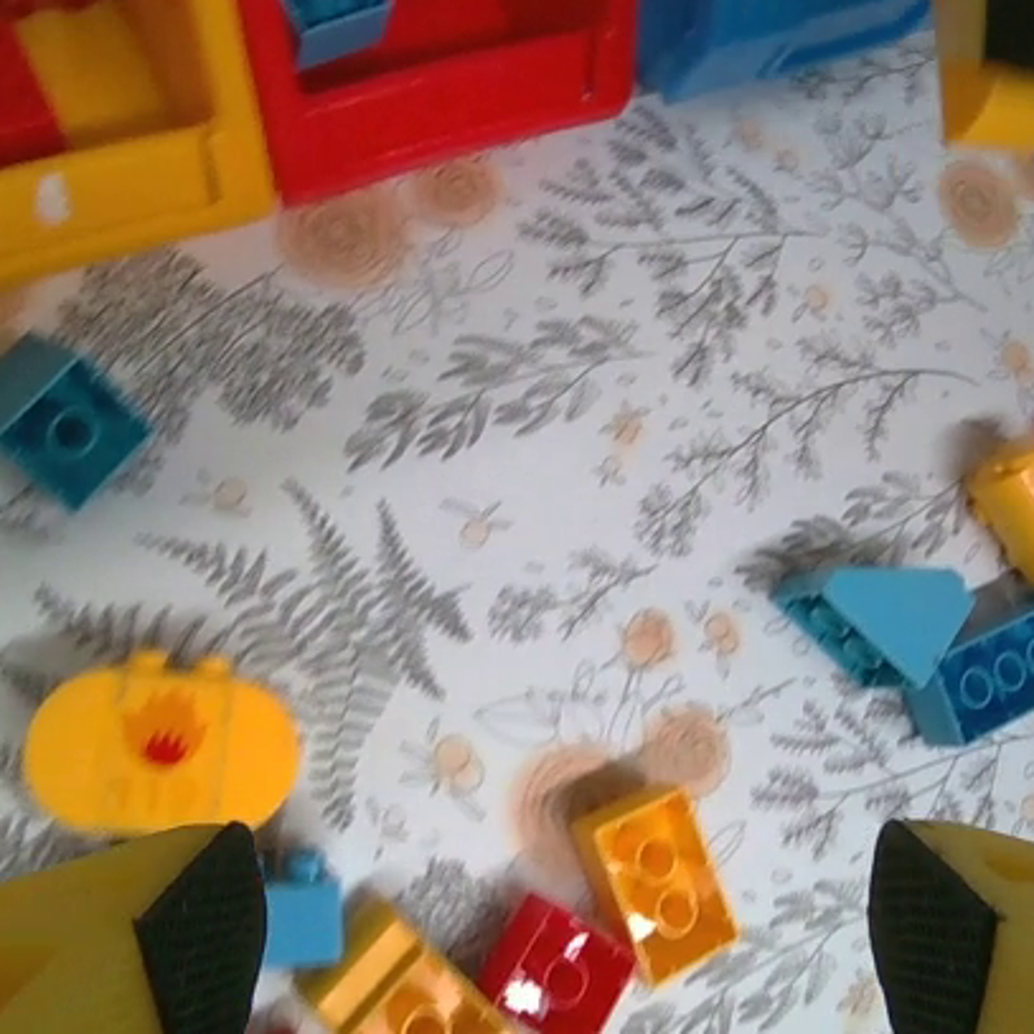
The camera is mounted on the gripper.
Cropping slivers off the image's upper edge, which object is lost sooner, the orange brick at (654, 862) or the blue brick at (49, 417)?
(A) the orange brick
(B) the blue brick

(B) the blue brick

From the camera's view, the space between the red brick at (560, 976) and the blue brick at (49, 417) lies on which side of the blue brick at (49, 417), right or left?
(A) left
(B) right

(B) right

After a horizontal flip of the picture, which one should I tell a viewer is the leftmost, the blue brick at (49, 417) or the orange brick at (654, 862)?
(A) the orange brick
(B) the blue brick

(A) the orange brick

